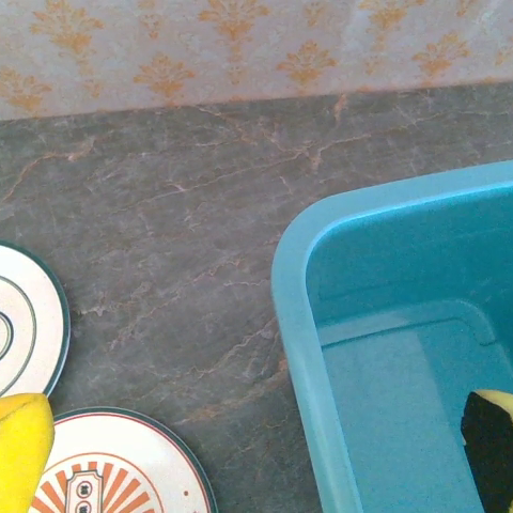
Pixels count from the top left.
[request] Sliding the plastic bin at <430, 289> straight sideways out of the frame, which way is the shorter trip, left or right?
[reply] right
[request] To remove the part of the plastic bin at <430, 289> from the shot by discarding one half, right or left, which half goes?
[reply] right
